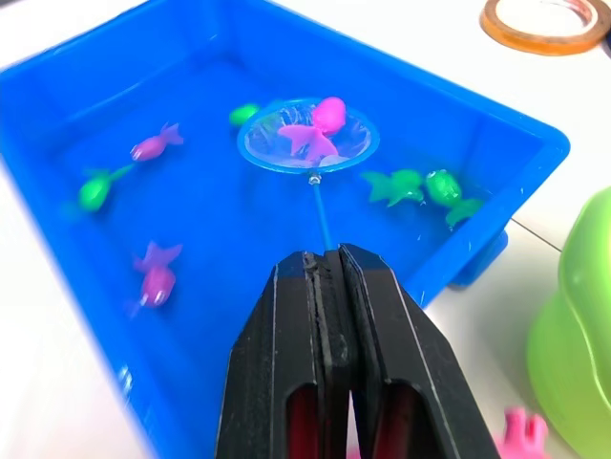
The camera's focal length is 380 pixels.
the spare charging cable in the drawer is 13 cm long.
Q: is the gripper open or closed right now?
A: the gripper is closed, with its black fingers together.
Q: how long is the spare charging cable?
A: the spare charging cable is 13 cm long.
Q: Estimate how far the pink fish at column 316, row 125 lies from the surface at column 373, row 200 in the physical scene.
A: 0.055 m
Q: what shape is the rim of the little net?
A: the net's rim is round.
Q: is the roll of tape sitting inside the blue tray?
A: no, it's on the white surface outside the tray.
Q: Please report the distance between the lens and the pink fish at column 316, row 125.
A: 0.201 m
